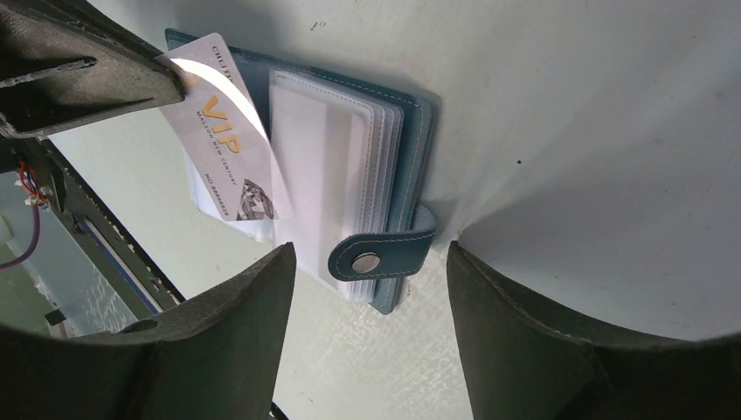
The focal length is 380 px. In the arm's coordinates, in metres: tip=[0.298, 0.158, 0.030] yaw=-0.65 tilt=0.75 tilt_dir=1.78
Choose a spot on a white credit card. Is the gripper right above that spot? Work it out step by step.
White credit card: at (214, 120)
Where the gripper would land: (397, 232)
Offset right in the image ~ -0.088 m
Offset up in the image ~ 0.042 m
Image right, in the arm's axes = (cos(yaw), sin(yaw)) = (cos(-0.65), sin(-0.65)) = (0.796, -0.605)
Image up, in the arm's axes = (-sin(yaw), cos(yaw)) = (0.605, 0.796)
Move = offset right * image right + offset up * image up = -0.088 * (0.796, -0.605) + 0.042 * (0.605, 0.796) = (-0.045, 0.087) m
Target = tip + move = (0.298, 0.158) + (-0.045, 0.087) = (0.253, 0.245) m
Distance to move = sqrt((-0.045)**2 + 0.087**2) = 0.098 m
Lined up (within 0.02 m)? 0.098 >= 0.02, so no
